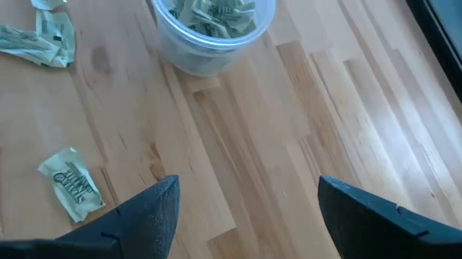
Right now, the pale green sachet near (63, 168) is 18.7cm from the gripper tips.
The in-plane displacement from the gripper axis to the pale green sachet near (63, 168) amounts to 15.3cm left and 4.2cm down.
